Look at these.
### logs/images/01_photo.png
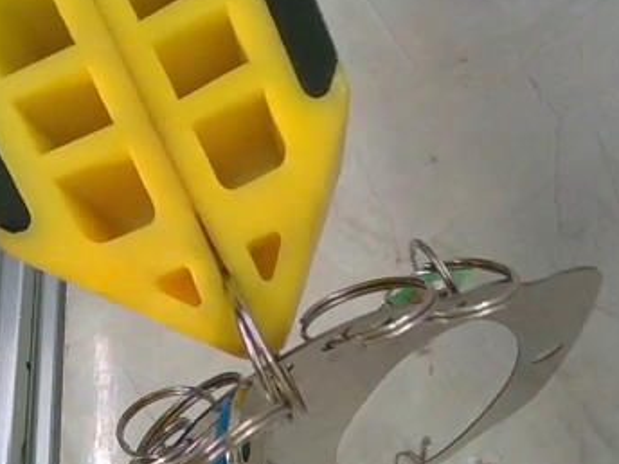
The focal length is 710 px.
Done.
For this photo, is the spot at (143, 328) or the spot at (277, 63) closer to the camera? the spot at (277, 63)
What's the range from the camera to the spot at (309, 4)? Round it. 9 cm
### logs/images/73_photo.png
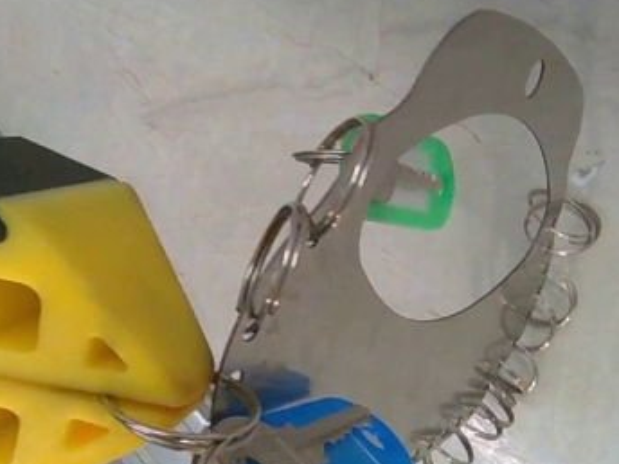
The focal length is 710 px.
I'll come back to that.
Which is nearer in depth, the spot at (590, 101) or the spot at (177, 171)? the spot at (590, 101)
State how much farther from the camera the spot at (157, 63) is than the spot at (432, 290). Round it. 7 cm
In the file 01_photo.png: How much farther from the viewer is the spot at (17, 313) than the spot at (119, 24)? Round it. 22 cm
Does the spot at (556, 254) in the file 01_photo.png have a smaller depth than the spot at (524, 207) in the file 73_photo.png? no
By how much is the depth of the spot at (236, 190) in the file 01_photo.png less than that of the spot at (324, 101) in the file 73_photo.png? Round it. 21 cm
